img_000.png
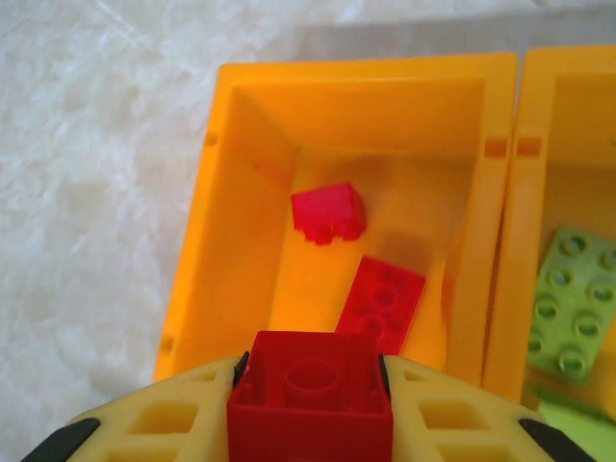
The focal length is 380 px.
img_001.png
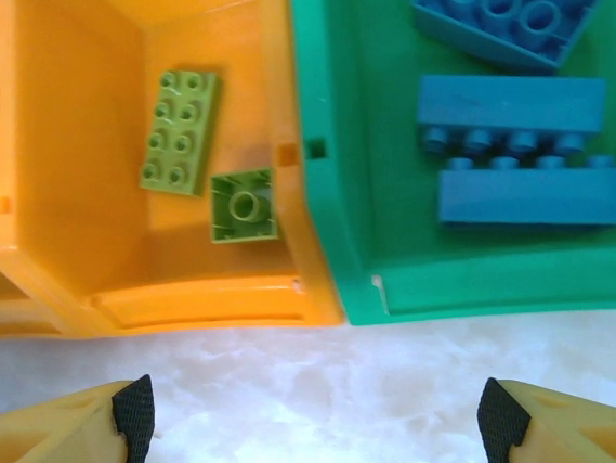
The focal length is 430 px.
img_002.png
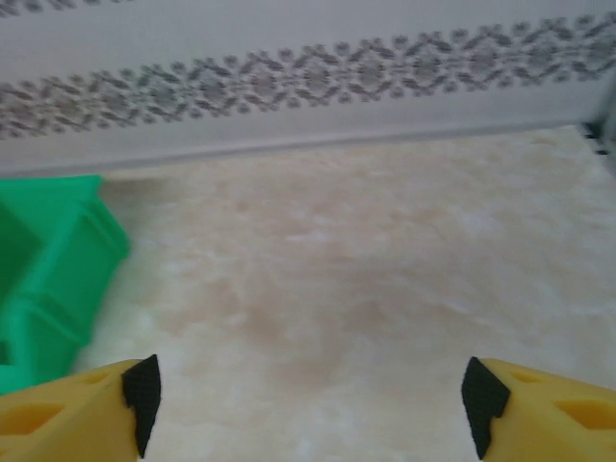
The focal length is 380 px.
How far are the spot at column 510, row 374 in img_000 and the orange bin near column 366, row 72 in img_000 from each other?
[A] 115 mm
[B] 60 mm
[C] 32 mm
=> A
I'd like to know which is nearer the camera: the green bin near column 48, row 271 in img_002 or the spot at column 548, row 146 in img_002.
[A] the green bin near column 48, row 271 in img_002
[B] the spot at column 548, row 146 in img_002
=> A
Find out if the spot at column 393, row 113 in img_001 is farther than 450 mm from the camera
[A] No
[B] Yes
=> A
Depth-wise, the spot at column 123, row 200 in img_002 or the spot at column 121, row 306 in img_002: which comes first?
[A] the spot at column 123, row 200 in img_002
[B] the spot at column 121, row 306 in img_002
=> B
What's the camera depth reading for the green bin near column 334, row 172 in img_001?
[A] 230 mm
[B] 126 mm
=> B
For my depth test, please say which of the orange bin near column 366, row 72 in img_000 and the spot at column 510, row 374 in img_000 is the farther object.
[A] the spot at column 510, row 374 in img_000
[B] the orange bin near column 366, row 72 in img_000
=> B
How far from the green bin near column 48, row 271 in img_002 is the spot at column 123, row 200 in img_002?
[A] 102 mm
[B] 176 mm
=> B
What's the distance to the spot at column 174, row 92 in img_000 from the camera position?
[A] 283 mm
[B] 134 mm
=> A
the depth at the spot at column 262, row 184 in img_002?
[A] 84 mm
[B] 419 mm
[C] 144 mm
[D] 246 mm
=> B
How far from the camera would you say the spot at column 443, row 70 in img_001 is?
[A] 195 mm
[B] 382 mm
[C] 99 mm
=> A
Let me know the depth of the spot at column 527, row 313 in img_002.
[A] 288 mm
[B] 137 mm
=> A
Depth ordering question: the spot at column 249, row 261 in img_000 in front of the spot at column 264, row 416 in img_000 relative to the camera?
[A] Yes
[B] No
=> B
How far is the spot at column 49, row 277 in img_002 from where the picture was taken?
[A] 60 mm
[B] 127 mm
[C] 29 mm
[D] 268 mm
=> D
